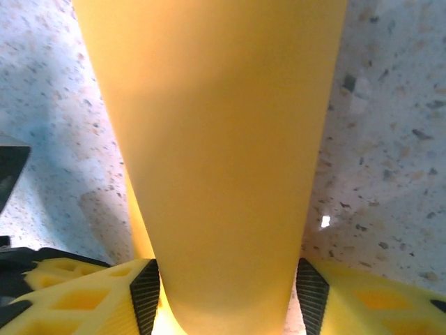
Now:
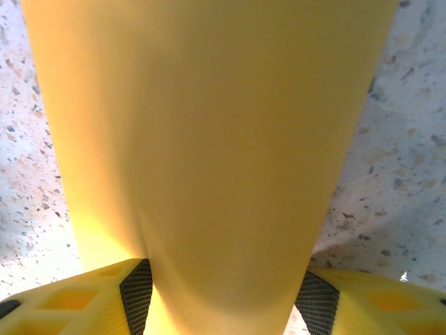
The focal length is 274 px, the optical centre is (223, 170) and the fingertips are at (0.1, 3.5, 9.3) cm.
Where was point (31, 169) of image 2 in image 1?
[105, 157]
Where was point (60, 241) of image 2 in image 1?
[118, 218]
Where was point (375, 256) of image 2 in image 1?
[374, 248]
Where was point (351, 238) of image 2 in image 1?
[349, 228]
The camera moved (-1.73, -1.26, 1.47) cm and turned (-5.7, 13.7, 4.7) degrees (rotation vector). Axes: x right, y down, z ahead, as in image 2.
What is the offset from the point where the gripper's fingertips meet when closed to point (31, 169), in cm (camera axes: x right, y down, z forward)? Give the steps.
Match in image 1: (105, 157)
Lens distortion: small
Corrected for the turn = (105, 157) rotated by (5.7, -13.7, -4.7) degrees = (13, 140)
Parallax in y = 140 - 169 = -29 px
Pixels from centre = 140 - 170 = -30 px
Depth = (focal length * move down - pixels from centre * move ahead) / parallax = (274 * (-1.26) - (-30) * 1.47) / (-29) = (-345.24 - (-44.1)) / (-29) = -301.14 / (-29) = 10.4 cm
Right of the camera = (x - centre x) * depth / focal length = (31 - 223) * 10.4 / 274 = -7.3 cm
Down from the camera = (y - centre y) * depth / focal length = (169 - 170) * 10.4 / 274 = 0.0 cm
Offset = (right, down, depth) - fingertips = (-7.3, 0.0, 10.4) - (0.1, 3.5, 9.3) = (-7.4, -3.5, 1.1) cm
Is that point where the fingertips would close? no
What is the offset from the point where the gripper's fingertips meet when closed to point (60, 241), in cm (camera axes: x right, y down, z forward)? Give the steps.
Match in image 1: (118, 218)
Lens distortion: small
Corrected for the turn = (118, 218) rotated by (5.7, -13.7, -4.7) degrees = (40, 207)
Parallax in y = 207 - 241 = -34 px
Pixels from centre = 207 - 170 = 37 px
Depth = (focal length * move down - pixels from centre * move ahead) / parallax = (274 * (-1.26) - 37 * 1.47) / (-34) = (-345.24 - 54.39) / (-34) = -399.63 / (-34) = 11.8 cm
Right of the camera ≈ -7.2 cm
Down from the camera ≈ 3.1 cm
Offset = (right, down, depth) - fingertips = (-7.2, 3.1, 11.8) - (0.1, 3.5, 9.3) = (-7.3, -0.4, 2.5) cm
Is that point where the fingertips would close? no
